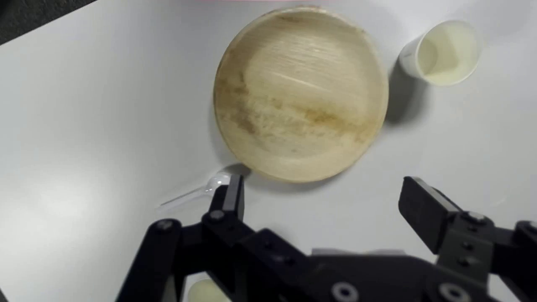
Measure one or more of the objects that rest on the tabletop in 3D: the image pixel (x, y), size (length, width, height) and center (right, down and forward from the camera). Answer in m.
- white plastic cup: [449, 52], [0.084, 0.075, 0.077], [0.228, -0.133, 0.401] m
- round wooden plate: [301, 93], [0.245, 0.241, 0.060], [0.047, -0.077, 0.437] m

